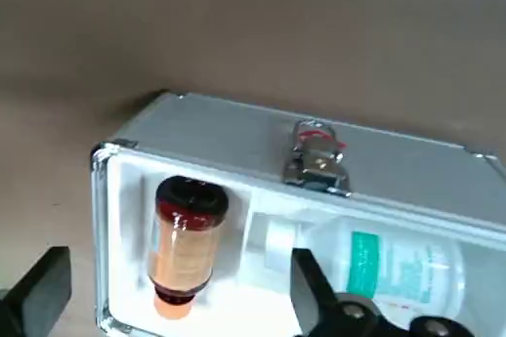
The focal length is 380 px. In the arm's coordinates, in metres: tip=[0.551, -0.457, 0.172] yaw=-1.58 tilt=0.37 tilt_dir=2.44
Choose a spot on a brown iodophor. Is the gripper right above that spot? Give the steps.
Brown iodophor: at (184, 248)
Going straight down, the gripper lands at: (213, 185)
Error right in the picture ~ -0.016 m
Error up in the picture ~ -0.042 m
Picture right, in the arm's axes = (cos(yaw), sin(yaw)) = (cos(-1.58), sin(-1.58)) = (-0.009, -1.000)
Picture up, in the arm's axes = (-sin(yaw), cos(yaw)) = (1.000, -0.009)
Move = error right * picture right + error up * picture up = -0.016 * (-0.009, -1.000) + (-0.042) * (1.000, -0.009) = (-0.042, 0.016) m
Target = tip + move = (0.551, -0.457) + (-0.042, 0.016) = (0.509, -0.441) m
Distance to move = sqrt((-0.042)**2 + 0.016**2) = 0.045 m
Lined up (within 0.02 m)? 0.045 >= 0.02, so no
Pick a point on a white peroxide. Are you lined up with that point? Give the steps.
White peroxide: at (392, 267)
Going straight down, the gripper lands at: (213, 185)
Error right in the picture ~ 0.095 m
Error up in the picture ~ -0.033 m
Picture right, in the arm's axes = (cos(yaw), sin(yaw)) = (cos(-1.58), sin(-1.58)) = (-0.009, -1.000)
Picture up, in the arm's axes = (-sin(yaw), cos(yaw)) = (1.000, -0.009)
Move = error right * picture right + error up * picture up = 0.095 * (-0.009, -1.000) + (-0.033) * (1.000, -0.009) = (-0.034, -0.095) m
Target = tip + move = (0.551, -0.457) + (-0.034, -0.095) = (0.517, -0.552) m
Distance to move = sqrt((-0.034)**2 + (-0.095)**2) = 0.101 m
Lined up (within 0.02 m)? 0.101 >= 0.02, so no
